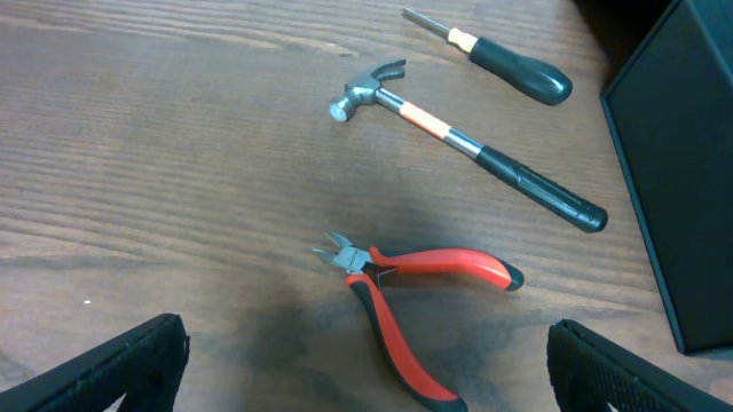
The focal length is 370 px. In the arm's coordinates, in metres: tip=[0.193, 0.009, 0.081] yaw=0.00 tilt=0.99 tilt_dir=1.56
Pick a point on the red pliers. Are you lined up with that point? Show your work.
Red pliers: at (364, 264)
Spot straight below the gripper: (362, 378)
Error right in the image ≈ 0.000 m
Error up in the image ≈ 0.053 m
Image right, in the arm's axes = (cos(yaw), sin(yaw)) = (cos(0.00), sin(0.00)) = (1.000, 0.000)
Image up, in the arm's axes = (-sin(yaw), cos(yaw)) = (0.000, 1.000)
Move = error right · image right + error up · image up = 0.000 · (1.000, 0.000) + 0.053 · (0.000, 1.000) = (0.000, 0.053) m
Goal = tip + move = (0.193, 0.009) + (0.000, 0.053) = (0.193, 0.062) m
Distance to move = √(0.000² + 0.053²) = 0.053 m
Lined up (within 0.02 m)? 0.053 ≥ 0.02, so no
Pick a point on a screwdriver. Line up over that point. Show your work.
Screwdriver: at (535, 78)
Spot straight below the gripper: (362, 378)
Error right in the image ≈ 0.117 m
Error up in the image ≈ 0.190 m
Image right, in the arm's axes = (cos(yaw), sin(yaw)) = (cos(0.00), sin(0.00)) = (1.000, 0.000)
Image up, in the arm's axes = (-sin(yaw), cos(yaw)) = (0.000, 1.000)
Move = error right · image right + error up · image up = 0.117 · (1.000, 0.000) + 0.190 · (0.000, 1.000) = (0.117, 0.190) m
Goal = tip + move = (0.193, 0.009) + (0.117, 0.190) = (0.310, 0.199) m
Distance to move = √(0.117² + 0.190²) = 0.223 m
Lined up before the move (within 0.02 m)? 0.223 ≥ 0.02, so no
